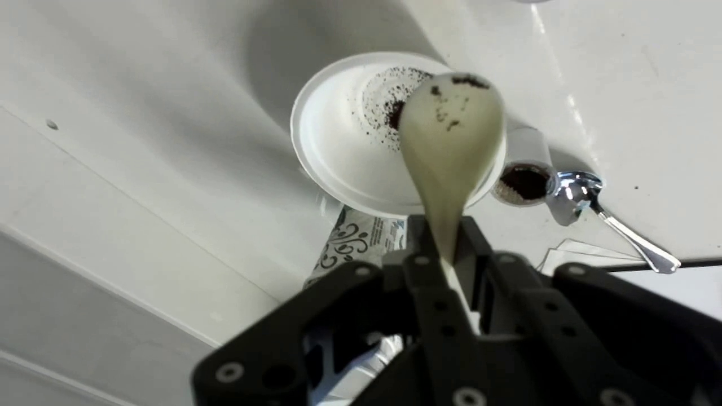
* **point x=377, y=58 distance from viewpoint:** 253mm
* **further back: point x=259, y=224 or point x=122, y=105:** point x=259, y=224
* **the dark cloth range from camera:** not found
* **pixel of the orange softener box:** can't see any orange softener box
